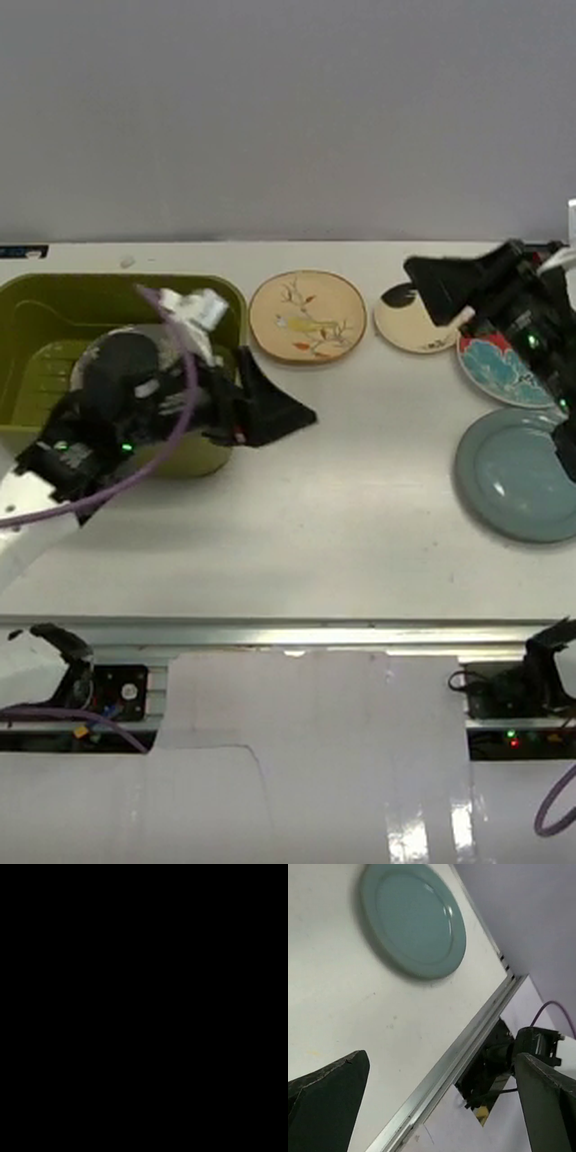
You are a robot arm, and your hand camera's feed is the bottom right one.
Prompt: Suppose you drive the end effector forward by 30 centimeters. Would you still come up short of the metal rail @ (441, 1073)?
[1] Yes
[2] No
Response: 2

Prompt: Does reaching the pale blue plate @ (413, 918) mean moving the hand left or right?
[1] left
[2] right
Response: 1

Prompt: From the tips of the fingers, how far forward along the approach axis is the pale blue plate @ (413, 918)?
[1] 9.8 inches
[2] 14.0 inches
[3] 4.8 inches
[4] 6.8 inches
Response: 2

